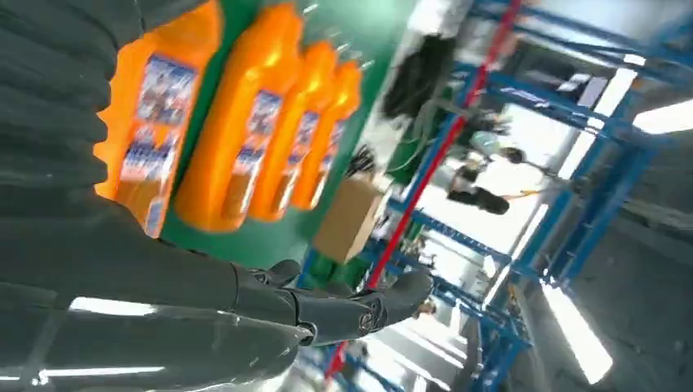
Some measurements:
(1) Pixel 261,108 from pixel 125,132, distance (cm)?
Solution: 16.7
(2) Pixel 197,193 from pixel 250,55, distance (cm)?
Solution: 16.5
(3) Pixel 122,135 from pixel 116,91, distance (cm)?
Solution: 3.3
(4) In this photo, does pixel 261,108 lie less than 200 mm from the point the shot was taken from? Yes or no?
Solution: no
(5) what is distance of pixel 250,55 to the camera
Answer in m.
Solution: 0.381
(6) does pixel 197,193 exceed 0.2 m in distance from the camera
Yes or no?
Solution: yes
